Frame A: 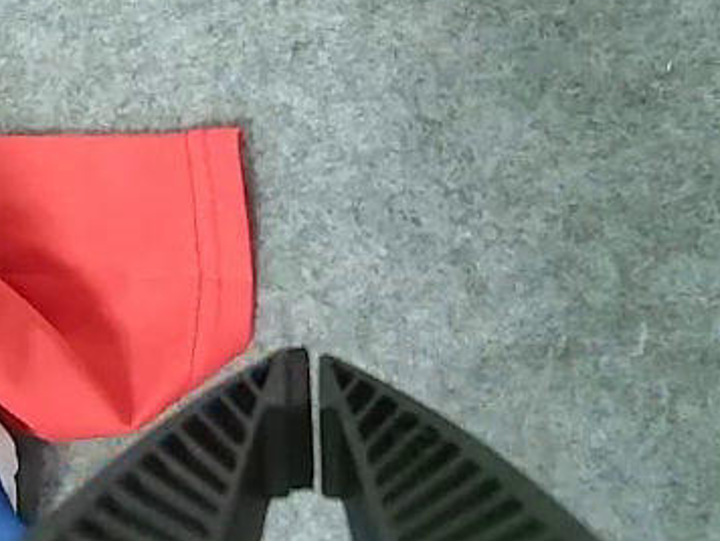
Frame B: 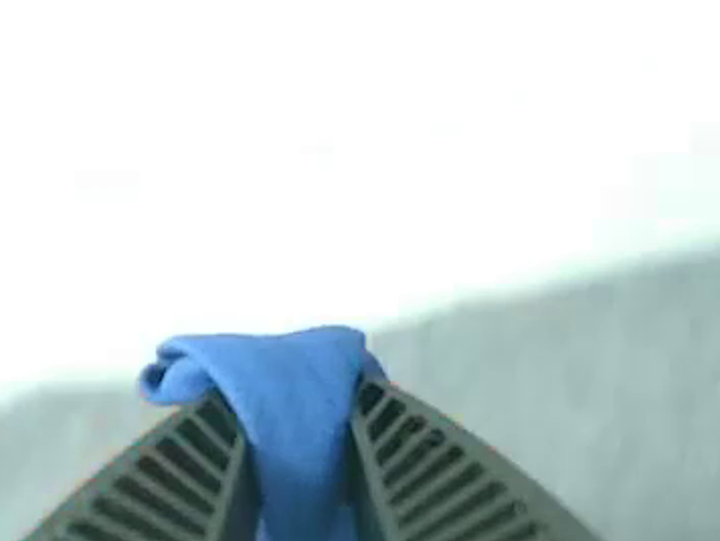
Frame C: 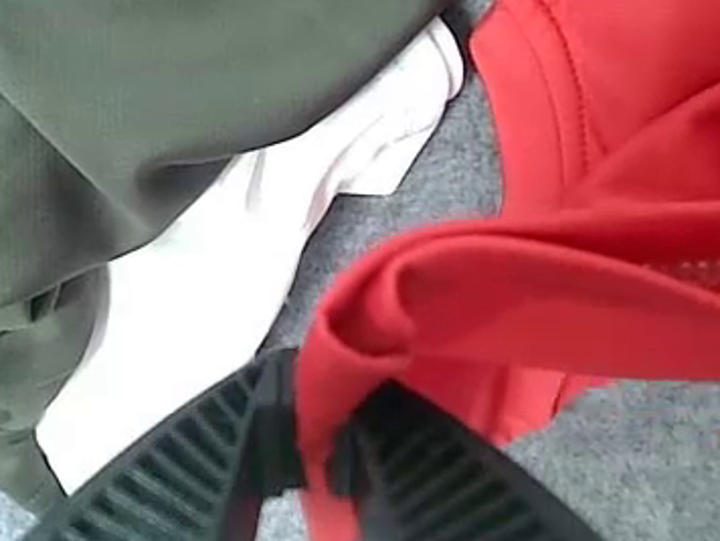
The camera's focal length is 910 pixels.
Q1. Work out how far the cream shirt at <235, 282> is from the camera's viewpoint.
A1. 23.9 cm.

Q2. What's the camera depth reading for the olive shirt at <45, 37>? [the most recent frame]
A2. 20.9 cm.

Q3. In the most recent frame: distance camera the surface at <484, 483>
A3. 10.3 cm.

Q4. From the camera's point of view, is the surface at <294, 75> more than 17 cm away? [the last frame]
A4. Yes.

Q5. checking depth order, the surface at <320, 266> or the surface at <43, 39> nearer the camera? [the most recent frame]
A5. The surface at <43, 39>.

